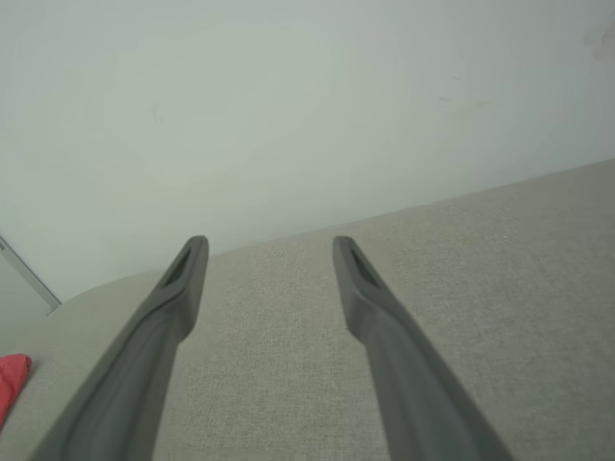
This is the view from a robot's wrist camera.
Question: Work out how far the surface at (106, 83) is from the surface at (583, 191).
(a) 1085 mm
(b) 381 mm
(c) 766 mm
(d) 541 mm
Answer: c

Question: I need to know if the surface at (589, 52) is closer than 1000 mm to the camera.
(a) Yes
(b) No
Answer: a

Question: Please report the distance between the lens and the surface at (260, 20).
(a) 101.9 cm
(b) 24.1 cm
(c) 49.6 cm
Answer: c

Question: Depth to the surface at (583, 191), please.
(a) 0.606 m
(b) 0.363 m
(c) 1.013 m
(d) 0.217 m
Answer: b

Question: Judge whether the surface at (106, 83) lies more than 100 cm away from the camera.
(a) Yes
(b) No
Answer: b

